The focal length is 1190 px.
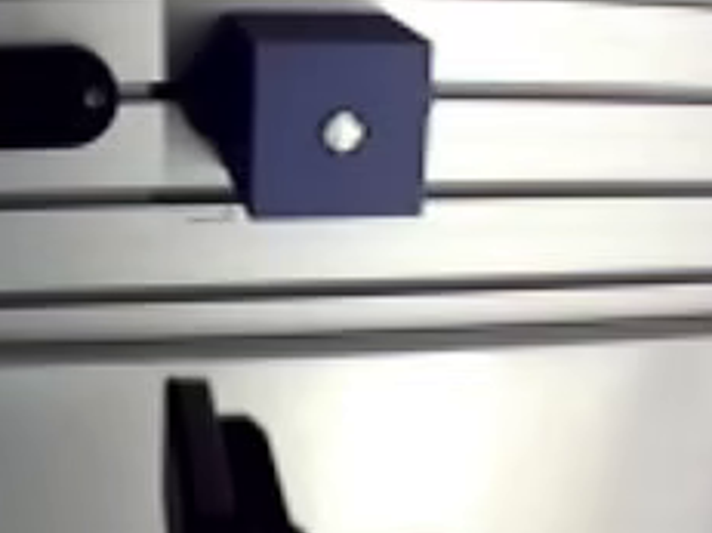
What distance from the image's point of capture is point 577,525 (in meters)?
0.673

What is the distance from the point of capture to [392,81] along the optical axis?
1.572ft

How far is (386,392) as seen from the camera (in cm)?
60.7

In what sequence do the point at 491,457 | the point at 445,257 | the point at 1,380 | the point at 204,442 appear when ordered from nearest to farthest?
the point at 204,442 → the point at 1,380 → the point at 445,257 → the point at 491,457

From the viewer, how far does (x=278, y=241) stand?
0.569 metres

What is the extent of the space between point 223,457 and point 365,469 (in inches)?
19.04

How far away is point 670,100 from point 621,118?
3.2 cm

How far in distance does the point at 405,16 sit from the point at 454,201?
96 mm

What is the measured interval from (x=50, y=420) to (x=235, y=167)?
0.164 metres

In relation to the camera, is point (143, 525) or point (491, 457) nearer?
point (143, 525)

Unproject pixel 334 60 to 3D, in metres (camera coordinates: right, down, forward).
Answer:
(-0.008, -0.082, 0.470)

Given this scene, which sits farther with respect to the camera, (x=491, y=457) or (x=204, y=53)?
(x=491, y=457)

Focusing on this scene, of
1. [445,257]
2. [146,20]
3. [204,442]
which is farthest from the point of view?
[445,257]

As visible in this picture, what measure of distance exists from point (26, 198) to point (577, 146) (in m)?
0.273

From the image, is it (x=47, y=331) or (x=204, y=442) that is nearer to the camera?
(x=204, y=442)

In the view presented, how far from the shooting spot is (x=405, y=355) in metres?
0.601

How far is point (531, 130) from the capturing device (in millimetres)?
580

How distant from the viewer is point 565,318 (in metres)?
0.628

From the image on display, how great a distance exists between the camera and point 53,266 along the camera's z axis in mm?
545

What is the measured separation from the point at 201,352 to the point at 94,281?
63 mm

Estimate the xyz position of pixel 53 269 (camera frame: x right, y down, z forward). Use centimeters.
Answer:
(-14.2, 0.1, 54.6)

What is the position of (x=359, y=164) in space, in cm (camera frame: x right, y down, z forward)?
(0.1, -4.2, 48.8)

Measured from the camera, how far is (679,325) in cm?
64.3
